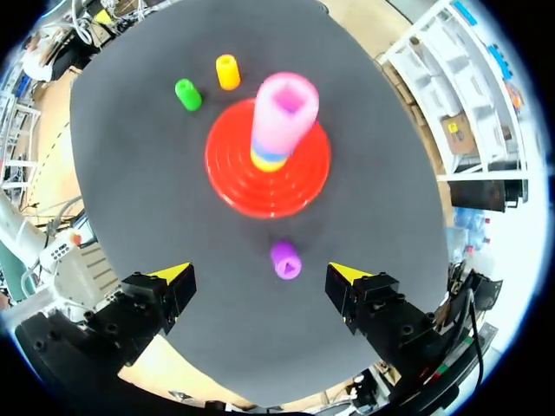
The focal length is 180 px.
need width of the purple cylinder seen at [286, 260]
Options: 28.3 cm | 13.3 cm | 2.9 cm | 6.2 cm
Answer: 2.9 cm
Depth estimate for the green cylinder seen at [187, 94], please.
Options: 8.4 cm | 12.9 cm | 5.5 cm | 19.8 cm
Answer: 19.8 cm
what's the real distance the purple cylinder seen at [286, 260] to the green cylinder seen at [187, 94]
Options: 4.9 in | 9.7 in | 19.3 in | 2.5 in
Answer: 9.7 in
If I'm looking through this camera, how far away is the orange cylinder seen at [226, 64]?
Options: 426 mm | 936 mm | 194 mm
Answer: 194 mm
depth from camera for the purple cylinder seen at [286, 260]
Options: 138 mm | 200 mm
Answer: 200 mm
